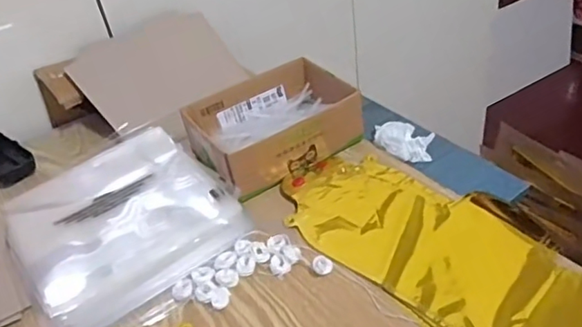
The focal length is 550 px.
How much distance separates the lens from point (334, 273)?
53.1 centimetres

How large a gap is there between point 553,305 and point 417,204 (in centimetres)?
16.9

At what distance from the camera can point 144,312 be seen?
1.719ft

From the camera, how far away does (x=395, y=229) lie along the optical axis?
1.823ft

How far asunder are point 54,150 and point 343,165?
40.0 cm

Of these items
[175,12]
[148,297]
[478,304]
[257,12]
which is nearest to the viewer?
[478,304]

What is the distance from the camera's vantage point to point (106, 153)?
27.95 inches

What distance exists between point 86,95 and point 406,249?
46.7 cm

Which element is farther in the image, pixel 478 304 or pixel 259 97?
pixel 259 97

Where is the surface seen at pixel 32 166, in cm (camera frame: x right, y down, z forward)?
(-33.5, 0.3, 72.3)

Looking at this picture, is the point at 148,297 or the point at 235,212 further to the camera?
the point at 235,212

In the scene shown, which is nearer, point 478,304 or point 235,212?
point 478,304

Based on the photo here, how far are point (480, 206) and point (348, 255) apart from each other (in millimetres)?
157

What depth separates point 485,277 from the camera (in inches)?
19.36

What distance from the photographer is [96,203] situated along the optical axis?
63.2cm

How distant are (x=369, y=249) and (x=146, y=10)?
530 millimetres

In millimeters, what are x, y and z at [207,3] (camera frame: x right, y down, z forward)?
(-136, -263, 906)

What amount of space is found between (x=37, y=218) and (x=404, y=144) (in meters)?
0.431

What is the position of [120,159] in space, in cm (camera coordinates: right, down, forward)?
(-21.2, -0.5, 69.2)

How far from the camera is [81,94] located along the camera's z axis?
0.741 metres

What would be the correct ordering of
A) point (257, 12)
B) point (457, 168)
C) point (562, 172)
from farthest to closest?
point (257, 12) > point (562, 172) > point (457, 168)

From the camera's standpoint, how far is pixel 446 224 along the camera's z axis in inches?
21.77

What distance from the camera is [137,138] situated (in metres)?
0.721
